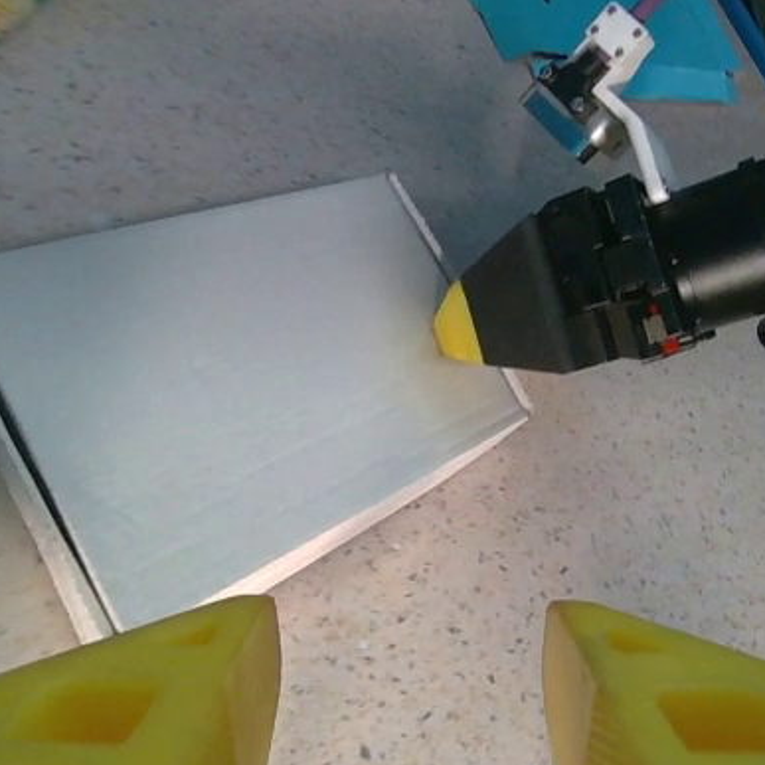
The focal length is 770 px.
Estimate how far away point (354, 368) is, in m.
0.299
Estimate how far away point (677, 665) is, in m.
0.072
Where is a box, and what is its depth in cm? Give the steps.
Location: (224, 380)
Opposite edges: (162, 220), (322, 556)
Size in pixels = sqrt((322 - 162)^2 + (556 - 220)^2) = 372 px
Real size: about 13.6 cm
Distance = focal length * real size / size in pixels = 770 * 13.6 / 372 = 28.2 cm
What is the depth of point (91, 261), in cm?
26.5
